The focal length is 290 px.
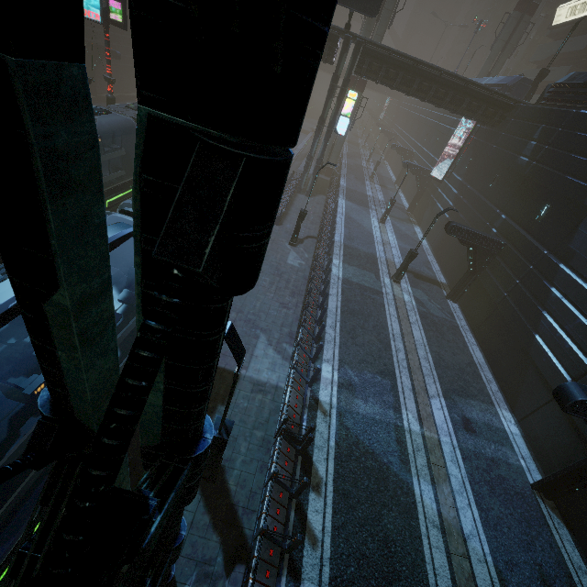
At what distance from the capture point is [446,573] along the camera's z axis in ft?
26.5

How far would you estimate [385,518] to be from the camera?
866 centimetres

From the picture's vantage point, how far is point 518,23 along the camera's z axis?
3344 cm

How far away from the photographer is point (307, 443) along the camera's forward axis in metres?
8.77

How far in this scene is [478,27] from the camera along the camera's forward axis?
3925cm

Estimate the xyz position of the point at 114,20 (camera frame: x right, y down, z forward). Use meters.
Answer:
(-10.54, -16.04, 17.25)

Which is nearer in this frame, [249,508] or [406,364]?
[249,508]

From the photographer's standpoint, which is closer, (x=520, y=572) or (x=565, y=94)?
(x=520, y=572)

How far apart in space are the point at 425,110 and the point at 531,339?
43837 millimetres

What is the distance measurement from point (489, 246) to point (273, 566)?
19008mm

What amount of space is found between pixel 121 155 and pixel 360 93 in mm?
25747

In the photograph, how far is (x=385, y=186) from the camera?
41688 mm

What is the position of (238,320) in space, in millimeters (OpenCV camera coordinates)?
(-2464, 1201, 13031)

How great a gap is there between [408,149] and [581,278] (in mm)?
35369

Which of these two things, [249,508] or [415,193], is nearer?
[249,508]

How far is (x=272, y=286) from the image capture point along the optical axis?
15711 mm

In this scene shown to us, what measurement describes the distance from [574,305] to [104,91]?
1891 inches

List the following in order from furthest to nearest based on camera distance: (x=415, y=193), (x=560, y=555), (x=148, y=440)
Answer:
(x=415, y=193) > (x=560, y=555) > (x=148, y=440)

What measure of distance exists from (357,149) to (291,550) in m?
64.0

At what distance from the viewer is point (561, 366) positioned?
39.9ft

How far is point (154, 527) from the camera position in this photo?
1.57 meters

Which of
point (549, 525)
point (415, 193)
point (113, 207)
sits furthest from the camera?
point (415, 193)

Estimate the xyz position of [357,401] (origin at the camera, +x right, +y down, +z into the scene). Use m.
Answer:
(2.52, 4.26, 11.60)
